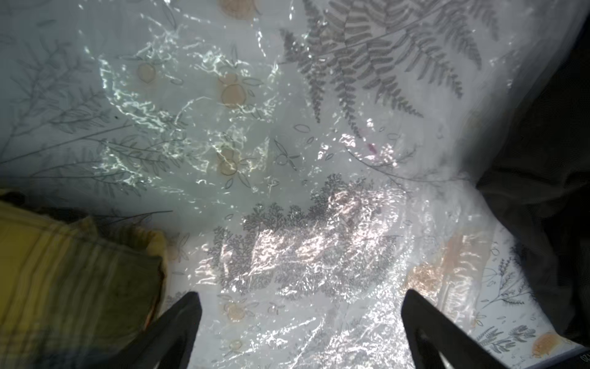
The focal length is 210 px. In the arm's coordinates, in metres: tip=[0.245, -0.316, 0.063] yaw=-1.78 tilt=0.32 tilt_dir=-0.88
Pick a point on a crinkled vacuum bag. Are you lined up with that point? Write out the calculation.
Crinkled vacuum bag: pixel (275, 129)
Where the gripper would land: (283, 248)
Gap right in the image: about -0.004 m
Gap up in the image: about 0.072 m
Image right, in the arm's axes = (cos(yaw), sin(yaw)) = (cos(-1.78), sin(-1.78)) = (-0.208, -0.978)
Image up, in the arm's axes = (-sin(yaw), cos(yaw)) = (0.978, -0.208)
Move = gap right * image right + gap up * image up = -0.004 * (-0.208, -0.978) + 0.072 * (0.978, -0.208) = (0.071, -0.011) m
Goal = tip + move = (0.245, -0.316) + (0.071, -0.011) = (0.316, -0.327) m
Length of the move = sqrt(0.071^2 + (-0.011)^2) = 0.072 m
Lined up (within 0.02 m)? 0.072 >= 0.02, so no
